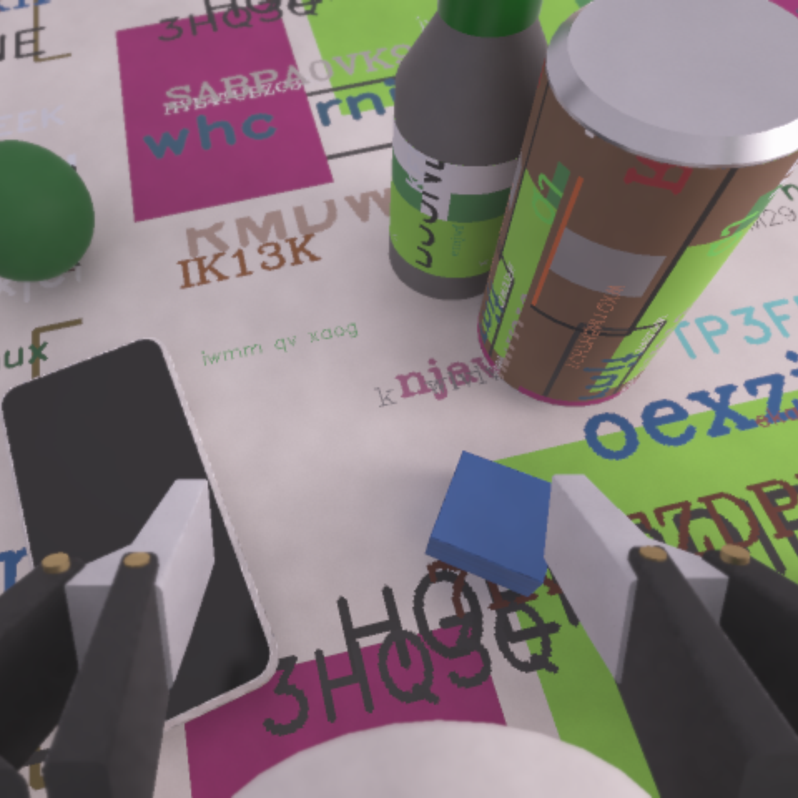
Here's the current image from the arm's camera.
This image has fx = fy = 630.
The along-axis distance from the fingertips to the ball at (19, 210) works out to 11 centimetres.
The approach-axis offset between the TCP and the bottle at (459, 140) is 7 centimetres.
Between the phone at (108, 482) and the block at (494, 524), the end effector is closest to the block.
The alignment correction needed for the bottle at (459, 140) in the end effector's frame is 3 centimetres to the right and 9 centimetres up.
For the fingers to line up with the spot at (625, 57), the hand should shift 6 centimetres to the right.
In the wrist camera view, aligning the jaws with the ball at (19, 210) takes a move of 13 centimetres to the left and 7 centimetres up.
